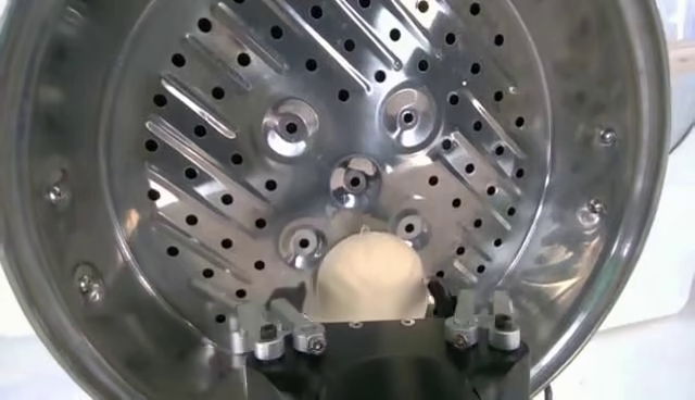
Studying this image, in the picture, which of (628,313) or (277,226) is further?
(628,313)

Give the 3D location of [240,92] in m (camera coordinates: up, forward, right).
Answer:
(0.063, 0.199, -0.061)

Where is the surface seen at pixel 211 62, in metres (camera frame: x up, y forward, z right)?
(0.077, 0.191, -0.075)

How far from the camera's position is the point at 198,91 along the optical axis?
0.194 m

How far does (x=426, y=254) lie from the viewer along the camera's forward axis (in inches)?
10.01

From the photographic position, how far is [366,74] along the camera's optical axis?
0.210m

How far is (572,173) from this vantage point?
0.229 m

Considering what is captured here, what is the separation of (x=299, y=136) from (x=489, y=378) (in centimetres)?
15.6

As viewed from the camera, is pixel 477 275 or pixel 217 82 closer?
pixel 217 82

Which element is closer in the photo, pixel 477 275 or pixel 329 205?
pixel 329 205

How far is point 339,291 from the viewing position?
0.755ft

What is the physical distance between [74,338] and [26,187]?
6.5 centimetres

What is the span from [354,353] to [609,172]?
17.6cm

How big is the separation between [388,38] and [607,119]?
13.0 cm

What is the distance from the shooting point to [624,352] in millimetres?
478

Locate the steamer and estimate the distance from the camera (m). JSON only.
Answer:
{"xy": [64, 130], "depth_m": 0.155}

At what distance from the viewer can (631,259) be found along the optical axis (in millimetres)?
194

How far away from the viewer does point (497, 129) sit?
0.774 ft
